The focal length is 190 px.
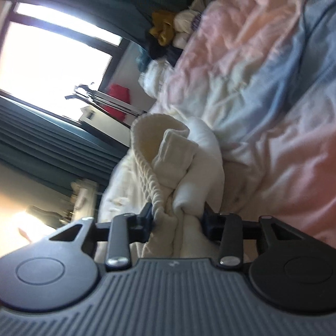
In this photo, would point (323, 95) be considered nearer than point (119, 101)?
Yes

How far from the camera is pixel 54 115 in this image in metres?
1.72

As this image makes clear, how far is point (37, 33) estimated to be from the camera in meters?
1.21

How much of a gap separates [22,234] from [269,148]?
2.09m

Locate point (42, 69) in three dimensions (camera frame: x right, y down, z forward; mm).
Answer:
(-1280, -973, 1455)

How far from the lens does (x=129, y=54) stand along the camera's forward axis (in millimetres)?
1398

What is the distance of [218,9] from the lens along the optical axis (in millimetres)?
379

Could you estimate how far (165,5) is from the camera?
1.08 meters

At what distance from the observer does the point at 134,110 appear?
54.03 inches

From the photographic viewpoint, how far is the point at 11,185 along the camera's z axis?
5.560ft

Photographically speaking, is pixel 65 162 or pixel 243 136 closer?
pixel 243 136

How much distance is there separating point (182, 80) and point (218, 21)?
18.9cm

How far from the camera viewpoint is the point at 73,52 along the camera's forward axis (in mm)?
1427

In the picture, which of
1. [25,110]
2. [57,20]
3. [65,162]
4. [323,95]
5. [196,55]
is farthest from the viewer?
[65,162]

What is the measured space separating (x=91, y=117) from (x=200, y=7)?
35.15 inches

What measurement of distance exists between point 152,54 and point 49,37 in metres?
1.20

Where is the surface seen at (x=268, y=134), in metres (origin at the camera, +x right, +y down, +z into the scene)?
(0.112, -0.037, 0.192)
